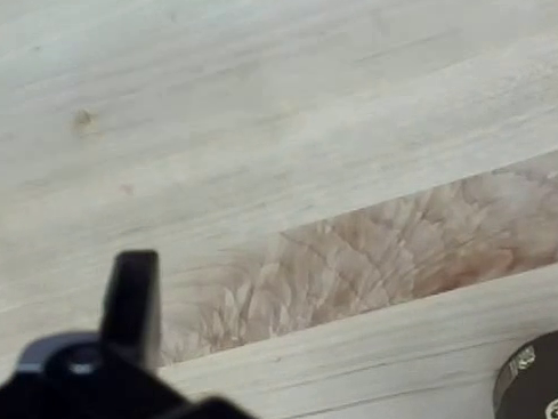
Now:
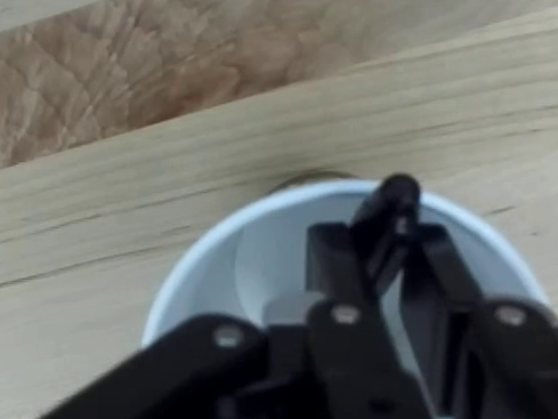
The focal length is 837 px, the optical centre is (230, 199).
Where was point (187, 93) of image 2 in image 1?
[465, 270]
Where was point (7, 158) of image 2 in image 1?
[307, 321]
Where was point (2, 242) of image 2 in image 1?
[301, 384]
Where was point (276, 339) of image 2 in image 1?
on the gripper
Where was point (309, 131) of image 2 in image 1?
out of view
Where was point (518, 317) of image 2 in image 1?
on the gripper
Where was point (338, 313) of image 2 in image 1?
on the gripper
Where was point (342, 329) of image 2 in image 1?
on the gripper
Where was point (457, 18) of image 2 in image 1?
out of view
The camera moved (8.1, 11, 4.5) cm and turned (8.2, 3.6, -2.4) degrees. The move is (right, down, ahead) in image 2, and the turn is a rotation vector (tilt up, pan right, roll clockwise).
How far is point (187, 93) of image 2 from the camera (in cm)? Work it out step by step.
In image 1: (465, 270)
Lens distortion: small
Without the rotation = (465, 270) rotated by (-8.2, -3.6, 2.4) degrees = (408, 400)
Disparity in y = 400 - 93 = 307 px
Pixels from centre = 400 - 199 = 201 px
Depth = (focal length × move down - pixels from centre × move ahead) / disparity = (837 × 11 - 201 × 4.5) / 307 = (9207 - 904.5) / 307 = 8302.5 / 307 = 27.0 cm
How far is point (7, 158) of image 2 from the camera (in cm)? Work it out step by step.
In image 1: (307, 321)
Lens distortion: small
Without the rotation = (307, 321) rotated by (-8.2, -3.6, 2.4) degrees = (248, 448)
Disparity in y = 448 - 158 = 290 px
Pixels from centre = 448 - 199 = 249 px
Depth = (focal length × move down - pixels from centre × move ahead) / disparity = (837 × 11 - 249 × 4.5) / 290 = (9207 - 1120.5) / 290 = 8086.5 / 290 = 27.9 cm
